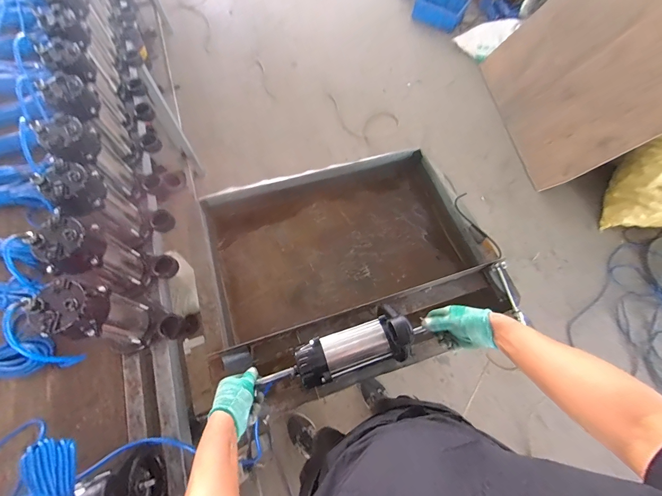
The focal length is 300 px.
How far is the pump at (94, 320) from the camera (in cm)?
58.3
